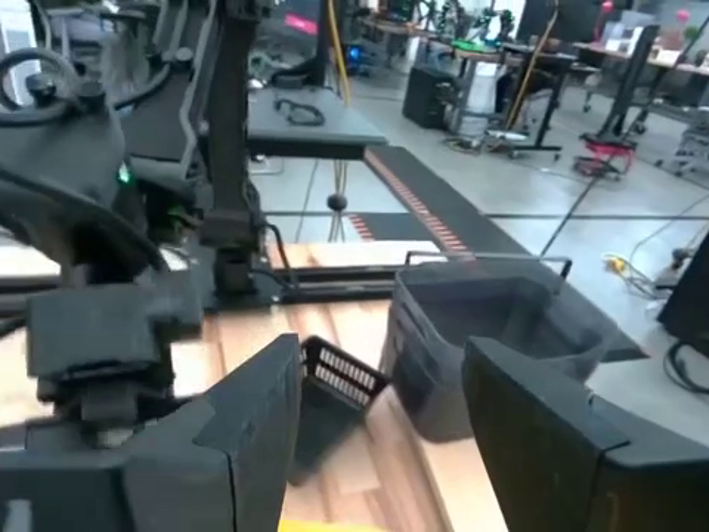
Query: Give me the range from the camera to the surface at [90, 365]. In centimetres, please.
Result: 19.5 cm
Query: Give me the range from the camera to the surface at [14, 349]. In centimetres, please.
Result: 54.0 cm
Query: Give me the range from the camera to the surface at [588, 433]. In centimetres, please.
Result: 6.2 cm
